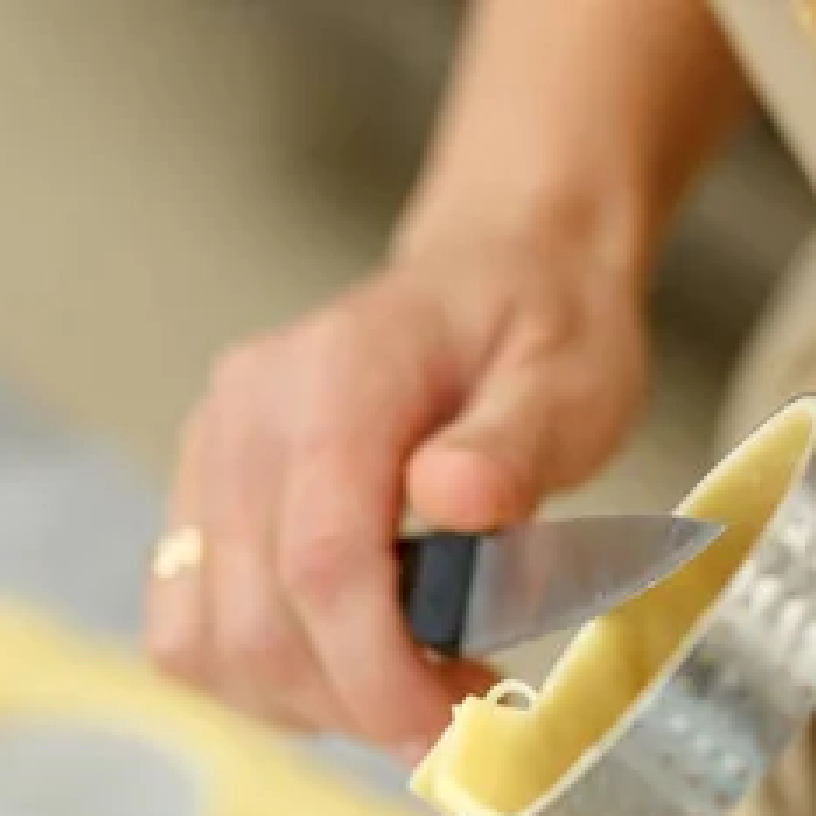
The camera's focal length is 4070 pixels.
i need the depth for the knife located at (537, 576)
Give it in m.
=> 0.577
